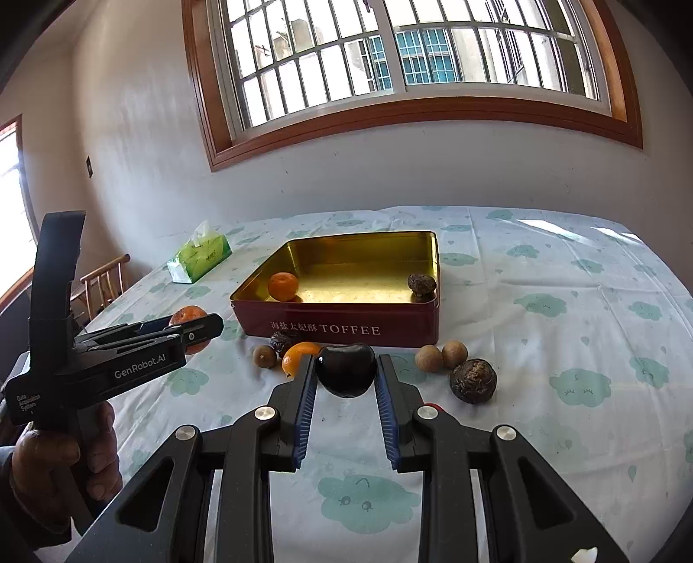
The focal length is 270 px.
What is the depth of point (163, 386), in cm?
25.2
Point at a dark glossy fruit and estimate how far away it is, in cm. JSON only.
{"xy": [345, 370], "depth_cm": 10.9}
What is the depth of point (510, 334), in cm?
22.8
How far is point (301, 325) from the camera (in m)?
0.273
